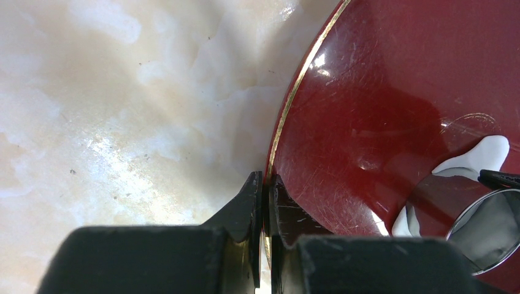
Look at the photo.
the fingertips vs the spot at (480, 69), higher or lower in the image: Lower.
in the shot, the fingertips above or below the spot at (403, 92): Below.
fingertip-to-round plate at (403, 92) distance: 0.10 metres.
